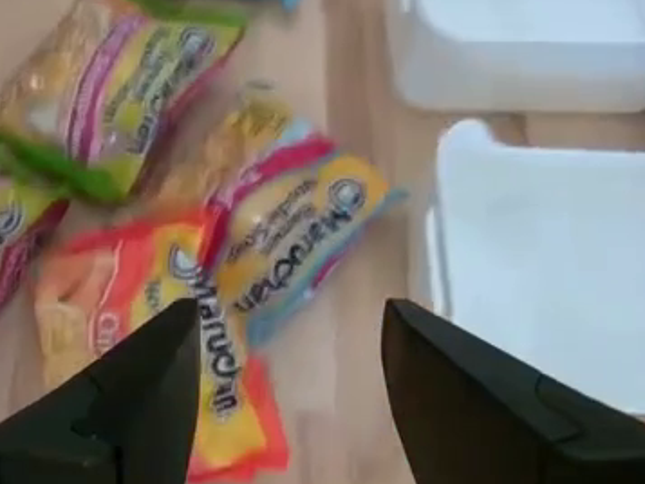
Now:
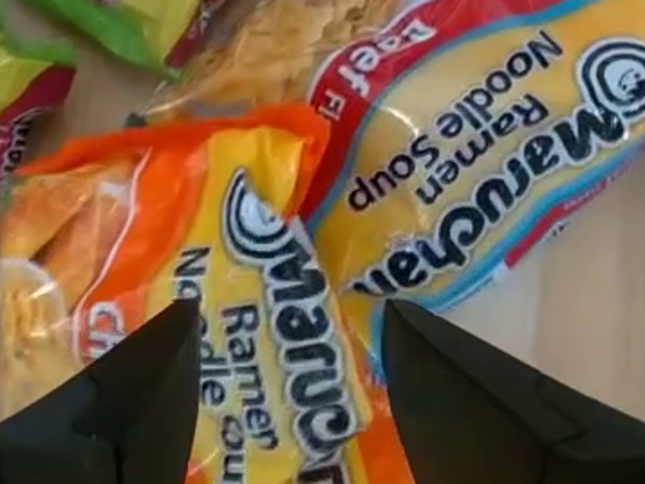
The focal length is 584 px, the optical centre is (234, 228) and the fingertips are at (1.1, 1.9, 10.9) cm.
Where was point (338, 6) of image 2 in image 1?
[214, 165]
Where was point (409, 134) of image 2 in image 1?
[253, 224]
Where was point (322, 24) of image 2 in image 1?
[207, 174]
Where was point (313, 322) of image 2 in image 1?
[213, 311]
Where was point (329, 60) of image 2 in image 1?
[212, 191]
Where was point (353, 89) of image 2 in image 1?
[224, 204]
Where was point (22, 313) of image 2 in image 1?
[56, 330]
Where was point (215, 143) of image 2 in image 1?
[158, 231]
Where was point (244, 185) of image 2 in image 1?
[176, 247]
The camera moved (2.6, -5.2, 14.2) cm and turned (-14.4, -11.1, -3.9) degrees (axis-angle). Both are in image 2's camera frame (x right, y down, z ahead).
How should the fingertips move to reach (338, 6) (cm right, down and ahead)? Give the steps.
Match in image 1: (214, 165)
Lens distortion: small
Without the rotation = (214, 165) rotated by (14.4, 11.1, 3.9) degrees = (341, 9)
Parallax in x = 341 - 338 = 3 px, too small to triangulate
Depth by eye ~ 16.0 cm
Right of the camera = (x - centre x) * depth / focal length = (338 - 234) * 16.0 / 584 = 2.8 cm
Down from the camera = (y - centre y) * depth / focal length = (6 - 228) * 16.0 / 584 = -6.1 cm
Offset = (right, down, depth) - fingertips = (2.8, -6.1, 16.0) - (1.1, 1.9, 10.9) = (1.7, -8.0, 5.1) cm
Between the fingers? no
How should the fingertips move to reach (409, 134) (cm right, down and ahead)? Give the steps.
Match in image 1: (253, 224)
Lens distortion: small
Without the rotation = (253, 224) rotated by (14.4, 11.1, 3.9) degrees = (377, 77)
Parallax in y = 77 - 134 = -57 px
Pixels from centre = 77 - 228 = -151 px
Depth = (focal length * move down - pixels from centre * move ahead) / parallax = (584 * (-5.2) - (-151) * 14.2) / (-57) = (-3036.8 - (-2144.2)) / (-57) = -892.6 / (-57) = 15.7 cm
Right of the camera = (x - centre x) * depth / focal length = (409 - 234) * 15.7 / 584 = 4.7 cm
Down from the camera = (y - centre y) * depth / focal length = (134 - 228) * 15.7 / 584 = -2.5 cm
Offset = (right, down, depth) - fingertips = (4.7, -2.5, 15.7) - (1.1, 1.9, 10.9) = (3.6, -4.4, 4.8) cm
Between the fingers? no
